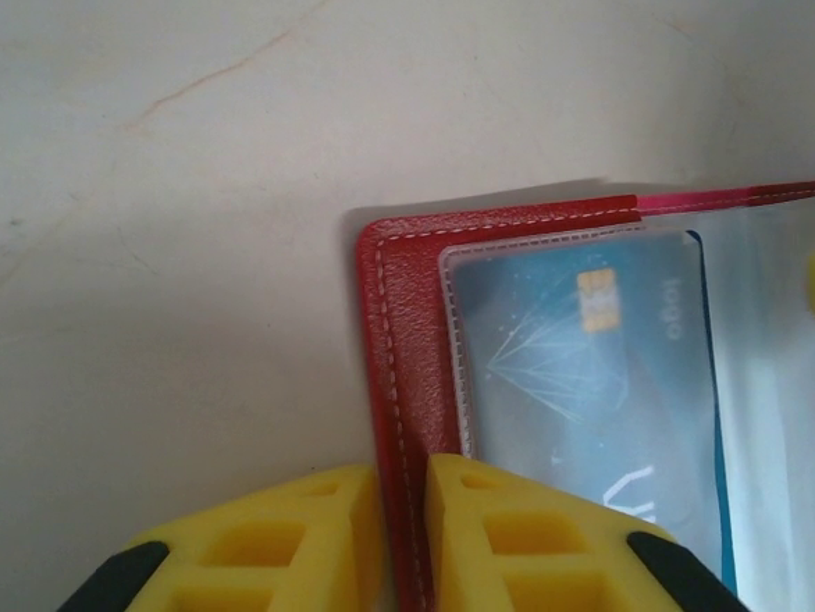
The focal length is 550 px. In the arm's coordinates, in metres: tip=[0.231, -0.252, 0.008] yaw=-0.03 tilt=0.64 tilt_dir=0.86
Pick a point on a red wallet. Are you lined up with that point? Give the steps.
Red wallet: pixel (408, 306)
Where the gripper would land if lowered straight down: (396, 480)
Error right in the picture: about 0.001 m
Error up in the picture: about 0.030 m
Picture right, in the arm's axes = (cos(yaw), sin(yaw)) = (cos(-0.03), sin(-0.03)) = (1.000, -0.030)
Picture up, in the arm's axes = (-sin(yaw), cos(yaw)) = (0.030, 1.000)
Move = error right * picture right + error up * picture up = 0.001 * (1.000, -0.030) + 0.030 * (0.030, 1.000) = (0.002, 0.030) m
Target = tip + move = (0.231, -0.252) + (0.002, 0.030) = (0.233, -0.222) m
Distance to move = sqrt(0.002^2 + 0.030^2) = 0.030 m
Lined up (within 0.02 m)? 0.030 >= 0.02, so no
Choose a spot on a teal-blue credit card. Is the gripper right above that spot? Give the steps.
Teal-blue credit card: pixel (595, 362)
Where the gripper would land if lowered straight down: (396, 480)
Error right in the picture: about 0.038 m
Error up in the picture: about 0.019 m
Picture right, in the arm's axes = (cos(yaw), sin(yaw)) = (cos(-0.03), sin(-0.03)) = (1.000, -0.030)
Picture up, in the arm's axes = (-sin(yaw), cos(yaw)) = (0.030, 1.000)
Move = error right * picture right + error up * picture up = 0.038 * (1.000, -0.030) + 0.019 * (0.030, 1.000) = (0.039, 0.018) m
Target = tip + move = (0.231, -0.252) + (0.039, 0.018) = (0.270, -0.234) m
Distance to move = sqrt(0.039^2 + 0.018^2) = 0.043 m
Lined up (within 0.02 m)? 0.043 >= 0.02, so no
